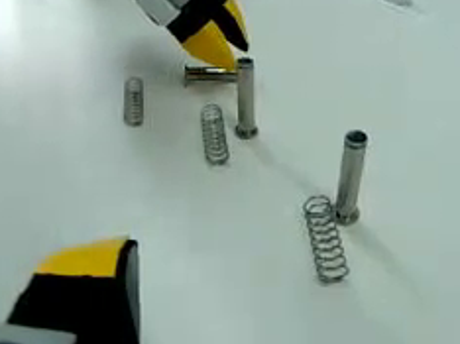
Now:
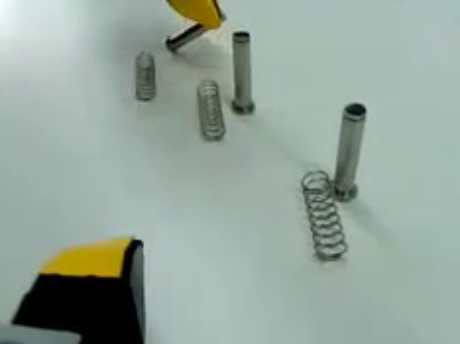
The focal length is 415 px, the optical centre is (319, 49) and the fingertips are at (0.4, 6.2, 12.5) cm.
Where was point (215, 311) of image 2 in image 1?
[217, 331]
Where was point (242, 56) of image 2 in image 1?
[246, 81]
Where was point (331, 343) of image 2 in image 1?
out of view
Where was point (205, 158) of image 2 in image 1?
[208, 182]
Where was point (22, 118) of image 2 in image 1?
[29, 139]
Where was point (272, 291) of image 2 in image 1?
[274, 313]
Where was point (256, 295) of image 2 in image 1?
[258, 316]
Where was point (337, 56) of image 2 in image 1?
[339, 78]
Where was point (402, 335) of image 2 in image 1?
out of view
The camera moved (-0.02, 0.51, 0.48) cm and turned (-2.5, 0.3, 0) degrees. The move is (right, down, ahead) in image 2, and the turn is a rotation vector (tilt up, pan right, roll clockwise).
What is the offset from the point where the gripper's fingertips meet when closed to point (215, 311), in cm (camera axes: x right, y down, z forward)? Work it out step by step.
In image 1: (217, 331)
Lens distortion: too large to triangulate
Estimated depth ≈ 14.9 cm
Right of the camera ≈ -4.5 cm
Down from the camera ≈ 11.3 cm
From the fingertips = (right, down, depth) − fingertips = (-4.5, 11.3, 14.9) − (0.4, 6.2, 12.5) = (-4.9, 5.1, 2.4) cm
If I closed now, would that point be between the fingertips? no
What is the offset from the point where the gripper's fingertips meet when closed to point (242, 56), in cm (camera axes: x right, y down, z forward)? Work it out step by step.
In image 1: (246, 81)
Lens distortion: small
Without the rotation = (246, 81) rotated by (2.5, -0.3, 0) degrees = (244, 63)
Disparity in y = 63 − 56 = 7 px, too small to triangulate
Estimated depth ≈ 26.1 cm
Right of the camera = (x − centre x) × depth / focal length = (242 − 319) × 26.1 / 415 = -4.8 cm
Down from the camera = (y − centre y) × depth / focal length = (56 − 49) × 26.1 / 415 = 0.4 cm
From the fingertips = (right, down, depth) − fingertips = (-4.8, 0.4, 26.1) − (0.4, 6.2, 12.5) = (-5.2, -5.8, 13.6) cm
If I closed now, would that point be between the fingertips? no
